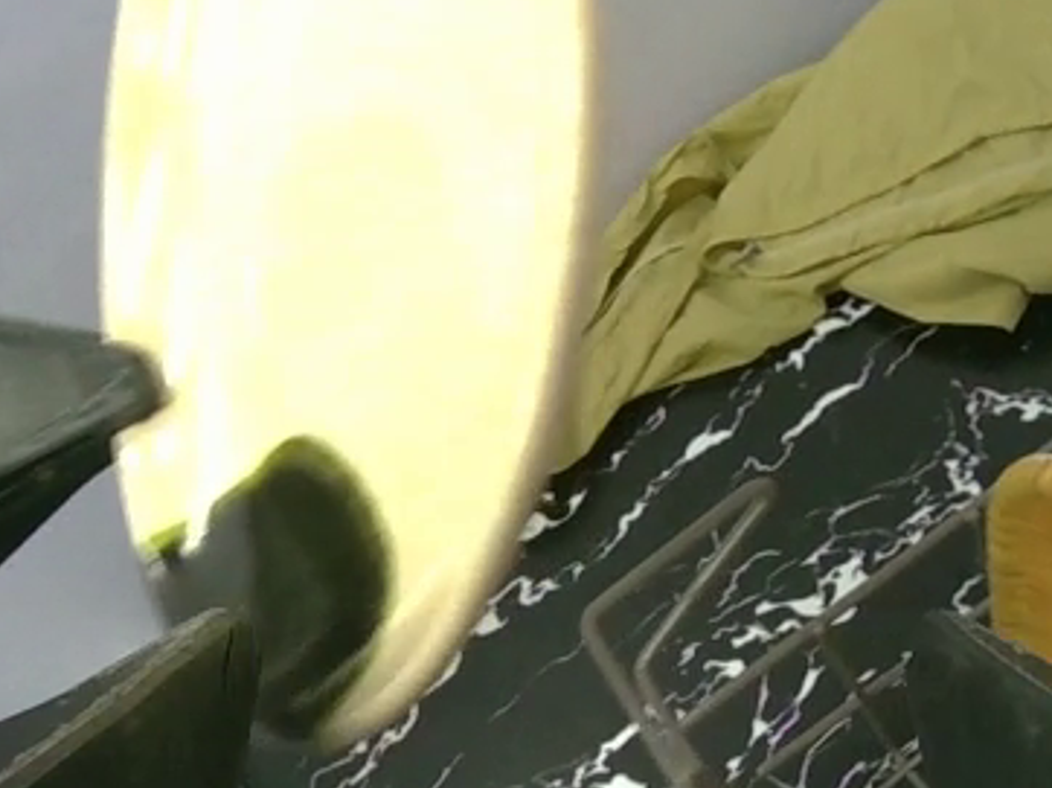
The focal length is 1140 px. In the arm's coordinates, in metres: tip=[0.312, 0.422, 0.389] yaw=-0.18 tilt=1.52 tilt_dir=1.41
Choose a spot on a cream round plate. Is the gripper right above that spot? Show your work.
Cream round plate: pixel (344, 149)
Spot straight below the gripper: (579, 637)
Offset right in the picture ≈ -0.020 m
Offset up in the picture ≈ 0.067 m
Picture right, in the arm's axes = (cos(yaw), sin(yaw)) = (cos(-0.18), sin(-0.18)) = (0.984, -0.179)
Picture up, in the arm's axes = (-sin(yaw), cos(yaw)) = (0.179, 0.984)
Move = offset right × picture right + offset up × picture up = -0.020 × (0.984, -0.179) + 0.067 × (0.179, 0.984) = (-0.008, 0.070) m
New position = tip + move = (0.312, 0.422) + (-0.008, 0.070) = (0.304, 0.492) m
Distance to move = √((-0.008)² + 0.070²) = 0.070 m
Lined up (within 0.02 m)? 0.070 ≥ 0.02, so no
